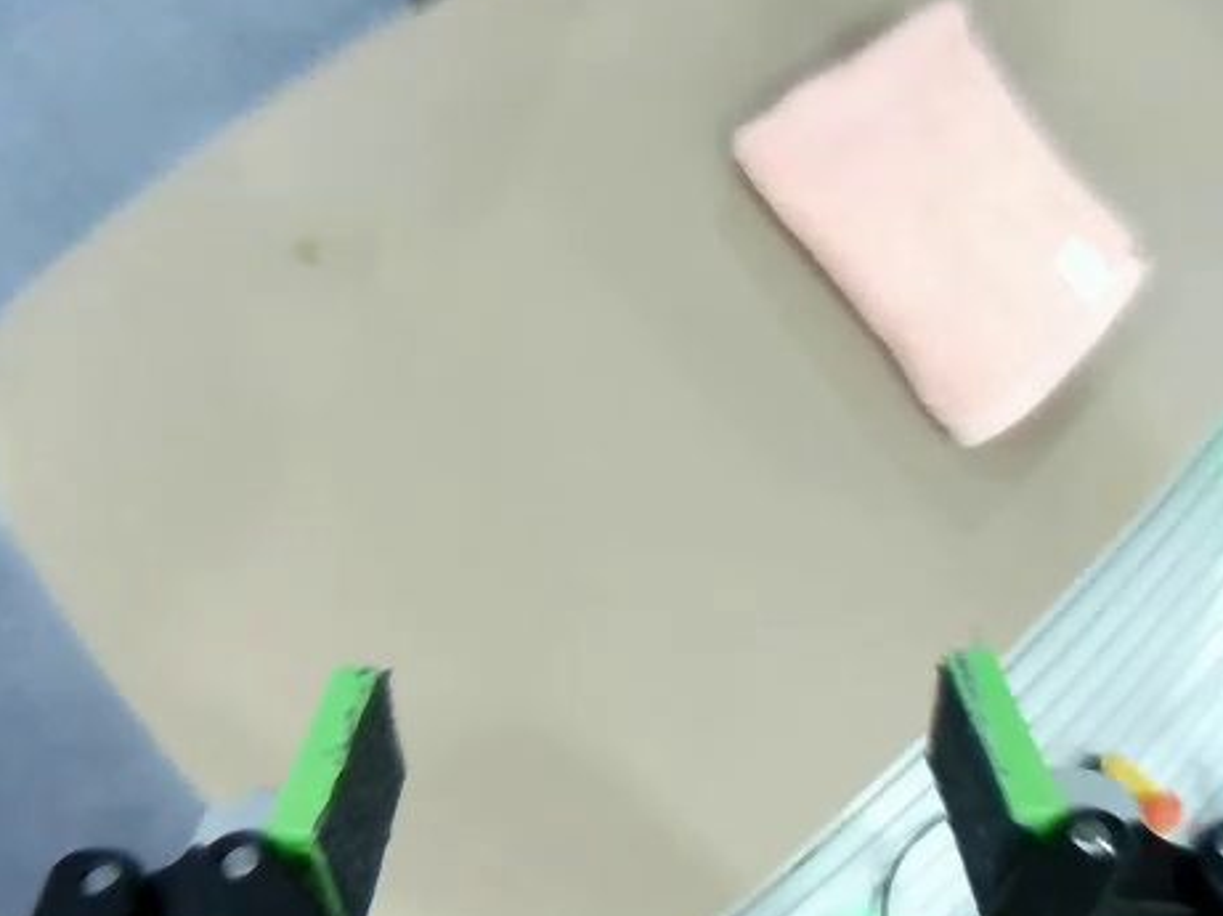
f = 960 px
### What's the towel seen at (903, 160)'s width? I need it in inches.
~9.8 in.

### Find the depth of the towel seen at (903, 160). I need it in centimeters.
~59.1 cm.

